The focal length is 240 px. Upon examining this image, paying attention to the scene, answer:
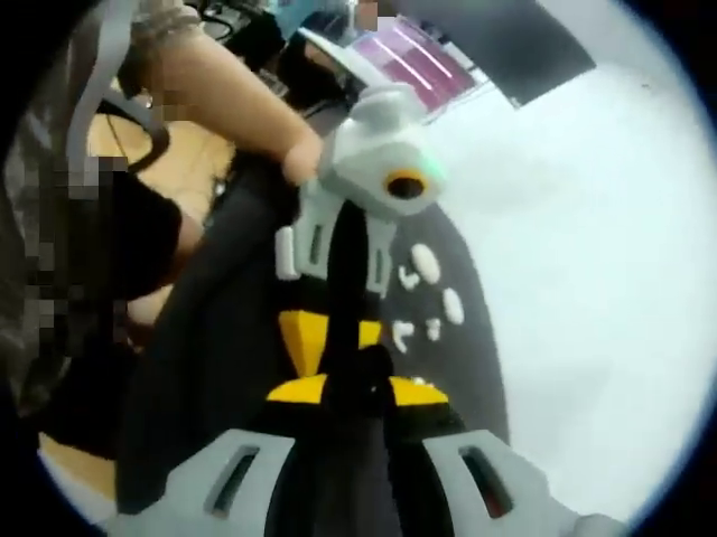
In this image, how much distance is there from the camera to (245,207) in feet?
0.56

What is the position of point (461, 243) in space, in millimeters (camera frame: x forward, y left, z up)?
(733, -335, 88)

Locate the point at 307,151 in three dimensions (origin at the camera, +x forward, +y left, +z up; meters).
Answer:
(0.190, 0.046, 0.106)

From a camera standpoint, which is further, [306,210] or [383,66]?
[383,66]

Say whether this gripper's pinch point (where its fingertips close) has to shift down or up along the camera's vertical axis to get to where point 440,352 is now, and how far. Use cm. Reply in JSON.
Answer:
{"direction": "down", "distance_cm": 5.6}

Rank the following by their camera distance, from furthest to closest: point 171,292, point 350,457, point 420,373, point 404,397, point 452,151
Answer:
point 452,151, point 420,373, point 350,457, point 171,292, point 404,397

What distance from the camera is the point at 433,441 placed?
54 millimetres

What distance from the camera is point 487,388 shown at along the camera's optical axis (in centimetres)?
37.7

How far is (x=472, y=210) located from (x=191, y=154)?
57.63 inches

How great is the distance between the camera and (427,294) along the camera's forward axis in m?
0.34

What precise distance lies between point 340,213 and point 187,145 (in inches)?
56.44

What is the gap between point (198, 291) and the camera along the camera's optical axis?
0.383 feet

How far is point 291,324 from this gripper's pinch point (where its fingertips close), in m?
0.06

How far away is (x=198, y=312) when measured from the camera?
11.2 cm

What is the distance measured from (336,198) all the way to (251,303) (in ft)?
0.29

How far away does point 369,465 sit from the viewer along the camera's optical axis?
0.443 ft

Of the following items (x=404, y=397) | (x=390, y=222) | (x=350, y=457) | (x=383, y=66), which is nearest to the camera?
(x=404, y=397)

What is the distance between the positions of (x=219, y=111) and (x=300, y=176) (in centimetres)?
10.8

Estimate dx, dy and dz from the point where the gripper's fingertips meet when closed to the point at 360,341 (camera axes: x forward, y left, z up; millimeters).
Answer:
(25, 11, 8)

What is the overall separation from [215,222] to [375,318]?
137 mm

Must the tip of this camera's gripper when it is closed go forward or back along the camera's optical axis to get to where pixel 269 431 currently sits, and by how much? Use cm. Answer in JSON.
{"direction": "back", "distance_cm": 7.0}

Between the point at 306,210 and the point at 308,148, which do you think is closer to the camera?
the point at 306,210

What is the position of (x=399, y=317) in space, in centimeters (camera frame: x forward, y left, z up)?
(25.8, -4.4, -5.2)

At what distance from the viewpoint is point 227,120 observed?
0.16 metres

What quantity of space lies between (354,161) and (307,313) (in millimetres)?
91

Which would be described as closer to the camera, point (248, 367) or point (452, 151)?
point (248, 367)

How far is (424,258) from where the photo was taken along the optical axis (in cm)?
33.9
